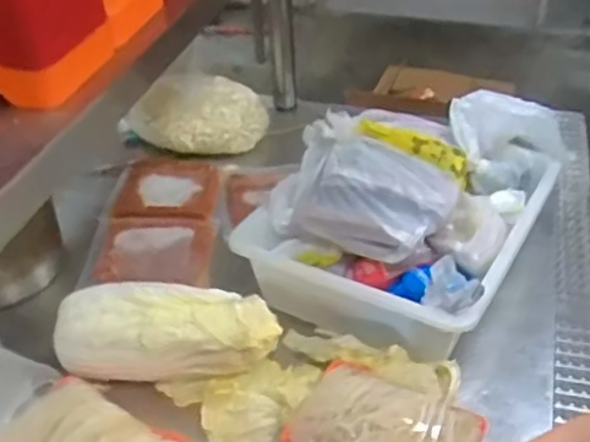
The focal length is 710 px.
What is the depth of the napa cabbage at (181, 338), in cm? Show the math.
Edge pixels: (53, 328), (282, 334)
Actual size ≈ 23.2 cm
Size in the image = √((282 − 53)² + (334 − 328)²) = 229 px
Depth = focal length × actual size ÷ size in the image = 710 × 23.2 ÷ 229 = 71.9 cm
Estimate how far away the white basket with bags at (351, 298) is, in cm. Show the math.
Edge pixels: (227, 242), (560, 166)
Actual size ≈ 40.1 cm
Size in the image = √((560 − 227)² + (242 − 166)²) = 342 px
Depth = focal length × actual size ÷ size in the image = 710 × 40.1 ÷ 342 = 83.2 cm
